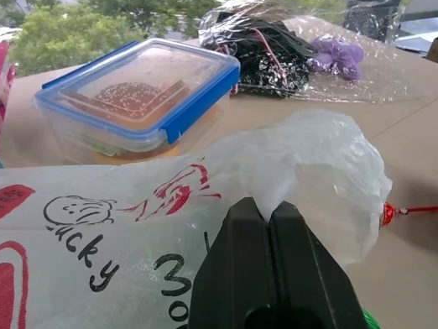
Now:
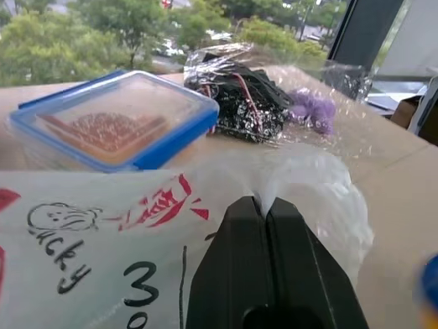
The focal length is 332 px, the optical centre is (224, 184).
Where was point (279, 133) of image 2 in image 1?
[305, 85]
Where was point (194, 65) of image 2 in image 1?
[208, 28]
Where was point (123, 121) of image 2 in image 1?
[145, 88]
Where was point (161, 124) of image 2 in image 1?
[183, 87]
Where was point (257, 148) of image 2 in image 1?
[284, 103]
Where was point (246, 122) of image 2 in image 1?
[269, 77]
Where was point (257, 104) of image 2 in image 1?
[278, 57]
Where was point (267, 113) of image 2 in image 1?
[290, 65]
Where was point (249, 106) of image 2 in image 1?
[271, 59]
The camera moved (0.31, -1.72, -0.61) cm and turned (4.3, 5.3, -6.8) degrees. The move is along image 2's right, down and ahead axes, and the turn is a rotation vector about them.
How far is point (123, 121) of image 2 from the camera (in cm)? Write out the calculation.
Same point in image 1: (145, 88)
Lens distortion: small
Without the rotation = (145, 88) rotated by (-4.3, -5.3, 6.8) degrees = (124, 102)
Disparity in y = 102 - 121 = -19 px
Pixels from centre = 102 - 184 = -82 px
Depth = (focal length × move down - pixels from centre × move ahead) / disparity = (332 × (-1.72) - (-82) × (-0.61)) / (-19) = (-571.04 - 50.02) / (-19) = -621.06 / (-19) = 32.7 cm
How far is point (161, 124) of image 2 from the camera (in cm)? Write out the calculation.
Same point in image 1: (183, 87)
Lens distortion: small
Without the rotation = (183, 87) rotated by (-4.3, -5.3, 6.8) degrees = (163, 106)
Disparity in y = 106 - 124 = -18 px
Pixels from centre = 106 - 184 = -78 px
Depth = (focal length × move down - pixels from centre × move ahead) / disparity = (332 × (-1.72) - (-78) × (-0.61)) / (-18) = (-571.04 - 47.58) / (-18) = -618.62 / (-18) = 34.4 cm
